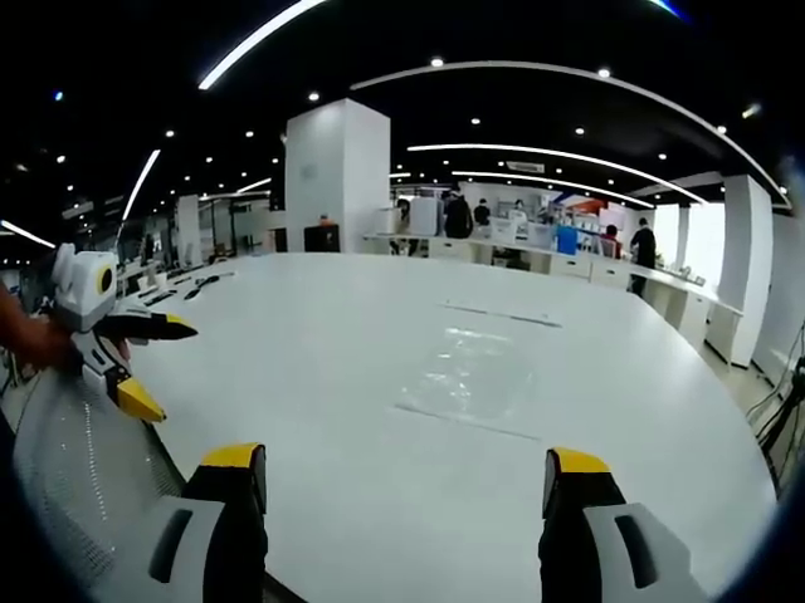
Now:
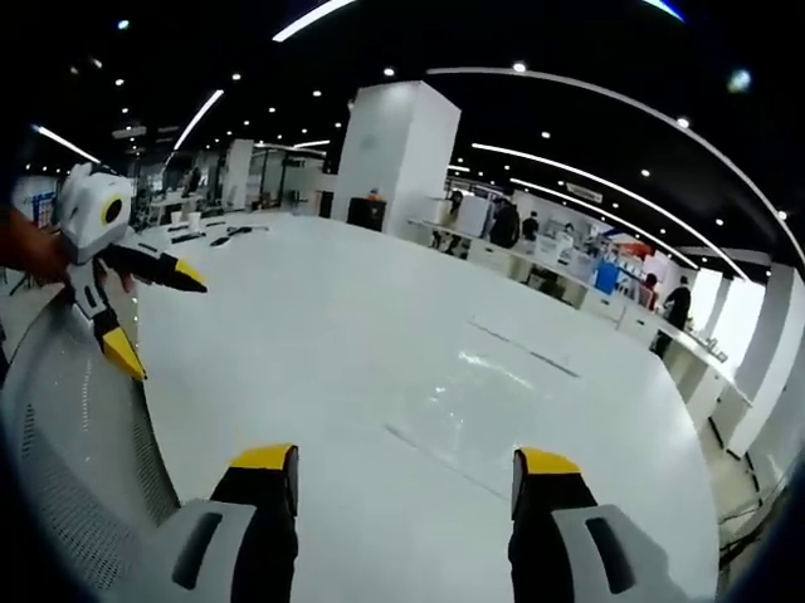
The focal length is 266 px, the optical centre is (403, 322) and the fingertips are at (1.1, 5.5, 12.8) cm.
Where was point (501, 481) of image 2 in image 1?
[522, 425]
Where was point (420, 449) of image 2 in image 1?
[434, 415]
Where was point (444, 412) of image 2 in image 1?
[445, 383]
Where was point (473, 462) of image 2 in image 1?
[489, 415]
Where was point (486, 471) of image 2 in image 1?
[504, 421]
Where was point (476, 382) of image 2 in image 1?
[467, 351]
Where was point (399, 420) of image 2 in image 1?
[406, 397]
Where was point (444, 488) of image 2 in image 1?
[469, 443]
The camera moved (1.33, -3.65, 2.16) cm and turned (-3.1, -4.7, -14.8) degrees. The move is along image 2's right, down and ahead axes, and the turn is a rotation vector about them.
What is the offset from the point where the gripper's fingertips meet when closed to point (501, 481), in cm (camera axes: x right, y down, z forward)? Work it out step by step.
In image 1: (522, 425)
Lens distortion: too large to triangulate
Depth by eye ≈ 22.5 cm
Right of the camera ≈ 10.1 cm
Down from the camera ≈ 16.4 cm
From the fingertips = (right, down, depth) − fingertips = (10.1, 16.4, 22.5) − (1.1, 5.5, 12.8) = (9.0, 10.9, 9.7) cm
Would closing now pinch that exact spot? no
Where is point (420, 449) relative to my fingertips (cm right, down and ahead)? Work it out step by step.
In image 1: (434, 415)
Lens distortion: too large to triangulate
Depth by eye ≈ 25.3 cm
Right of the camera ≈ 1.8 cm
Down from the camera ≈ 13.1 cm
From the fingertips = (right, down, depth) − fingertips = (1.8, 13.1, 25.3) − (1.1, 5.5, 12.8) = (0.7, 7.6, 12.5) cm
Would closing now pinch that exact spot? no
